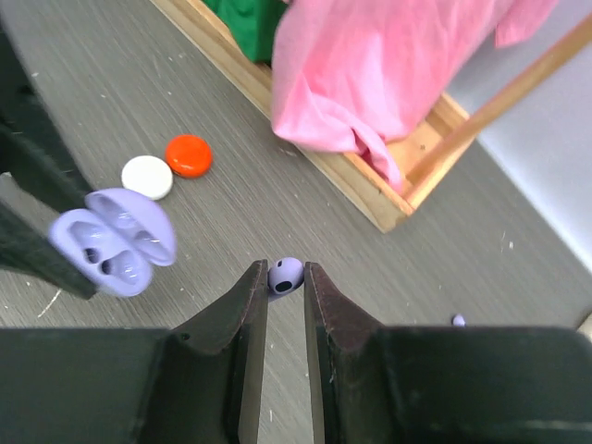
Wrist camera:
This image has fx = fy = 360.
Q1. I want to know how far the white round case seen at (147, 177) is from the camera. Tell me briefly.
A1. Depth: 363mm.

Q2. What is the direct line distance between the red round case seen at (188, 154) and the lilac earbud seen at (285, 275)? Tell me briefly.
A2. roughly 289mm

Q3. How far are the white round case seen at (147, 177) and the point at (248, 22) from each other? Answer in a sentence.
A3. It's about 298mm.

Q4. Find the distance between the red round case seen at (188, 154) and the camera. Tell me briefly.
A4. Close to 387mm.

